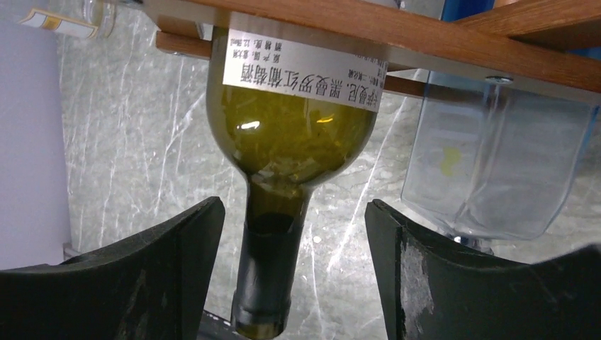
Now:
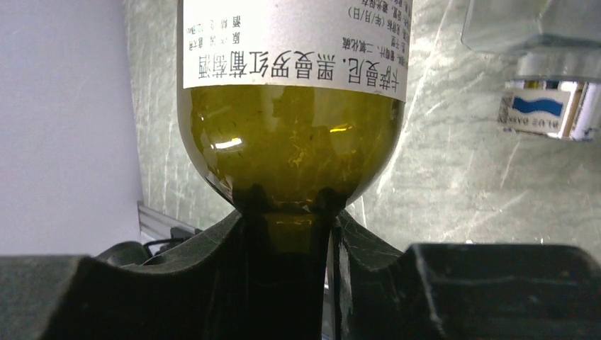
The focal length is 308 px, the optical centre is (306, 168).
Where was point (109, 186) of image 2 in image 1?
[29, 230]
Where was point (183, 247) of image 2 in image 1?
on the gripper
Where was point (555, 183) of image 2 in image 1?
hidden
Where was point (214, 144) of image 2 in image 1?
moved
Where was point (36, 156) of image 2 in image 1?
out of view
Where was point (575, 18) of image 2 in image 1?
[472, 224]
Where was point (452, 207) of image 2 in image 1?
hidden
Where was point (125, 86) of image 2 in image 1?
[55, 120]
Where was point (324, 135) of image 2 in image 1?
moved
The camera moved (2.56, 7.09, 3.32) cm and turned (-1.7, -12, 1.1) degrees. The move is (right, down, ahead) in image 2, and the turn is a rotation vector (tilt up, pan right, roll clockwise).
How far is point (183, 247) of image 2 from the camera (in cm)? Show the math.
Match in image 1: it moves with the camera, so can't triangulate
Estimated depth: about 8.8 cm
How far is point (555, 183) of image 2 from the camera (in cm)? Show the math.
Match in image 1: hidden, so can't triangulate
Estimated depth: about 18.0 cm
